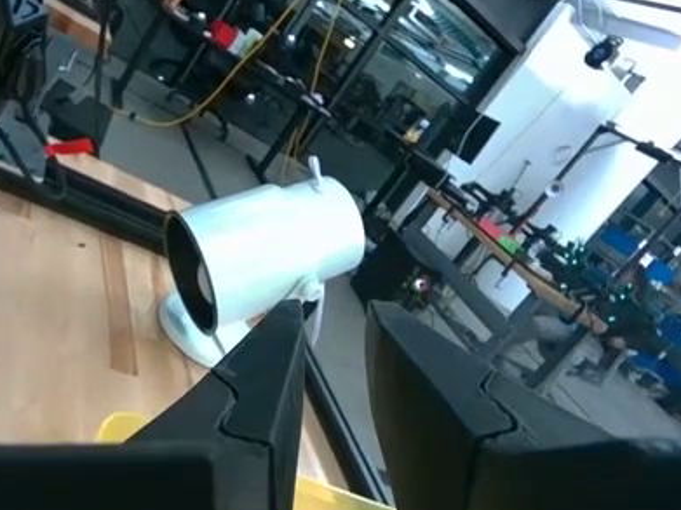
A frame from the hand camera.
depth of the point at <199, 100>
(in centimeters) It's roughly 375.3 centimeters from the lens.
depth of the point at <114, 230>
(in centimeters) It's roughly 56.3 centimeters from the lens.
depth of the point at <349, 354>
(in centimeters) It's roughly 277.8 centimeters from the lens.
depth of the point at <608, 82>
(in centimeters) It's roughly 473.8 centimeters from the lens.
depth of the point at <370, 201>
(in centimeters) It's roughly 447.7 centimeters from the lens.
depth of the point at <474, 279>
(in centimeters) It's roughly 356.7 centimeters from the lens.
